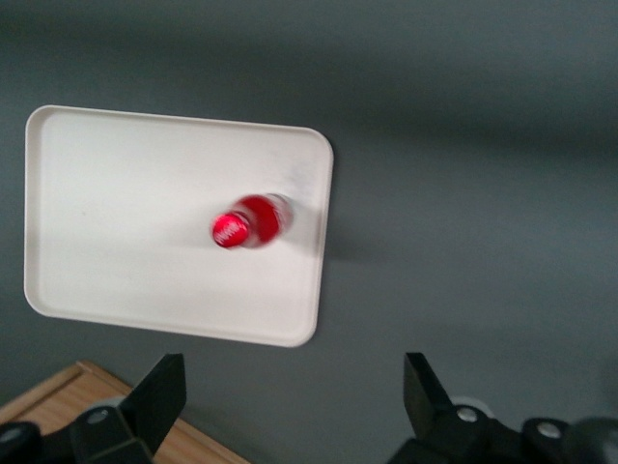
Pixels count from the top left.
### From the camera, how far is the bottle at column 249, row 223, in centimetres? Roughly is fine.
30 centimetres.

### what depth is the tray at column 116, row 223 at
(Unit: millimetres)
463 millimetres.

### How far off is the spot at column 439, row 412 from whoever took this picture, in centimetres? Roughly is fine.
10 centimetres.

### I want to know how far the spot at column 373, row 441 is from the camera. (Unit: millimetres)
488 millimetres.

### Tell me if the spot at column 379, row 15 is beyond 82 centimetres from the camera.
No.

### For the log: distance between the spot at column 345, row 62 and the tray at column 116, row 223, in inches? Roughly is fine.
13 inches.

